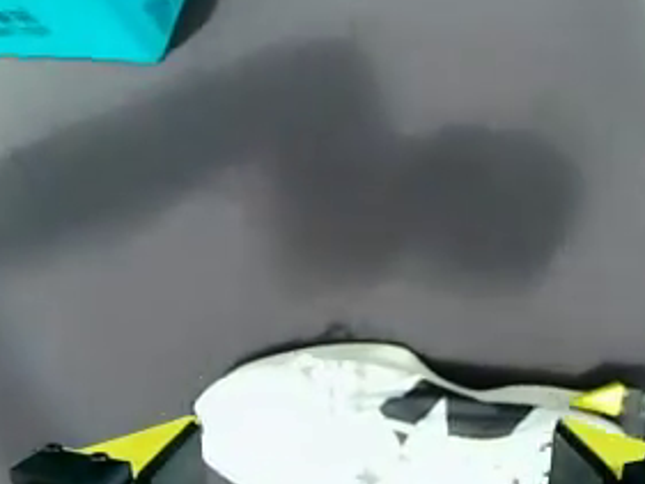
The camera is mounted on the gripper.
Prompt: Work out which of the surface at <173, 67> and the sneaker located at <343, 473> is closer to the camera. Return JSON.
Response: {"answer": "sneaker located at <343, 473>"}

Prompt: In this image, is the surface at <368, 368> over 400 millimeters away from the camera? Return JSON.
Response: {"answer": false}

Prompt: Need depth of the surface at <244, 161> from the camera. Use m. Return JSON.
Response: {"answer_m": 0.337}

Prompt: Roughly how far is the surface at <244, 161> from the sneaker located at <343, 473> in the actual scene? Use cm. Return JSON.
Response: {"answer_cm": 21.5}

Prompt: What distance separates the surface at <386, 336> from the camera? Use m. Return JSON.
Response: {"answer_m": 0.325}

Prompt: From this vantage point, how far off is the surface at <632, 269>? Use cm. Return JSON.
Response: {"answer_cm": 31.7}

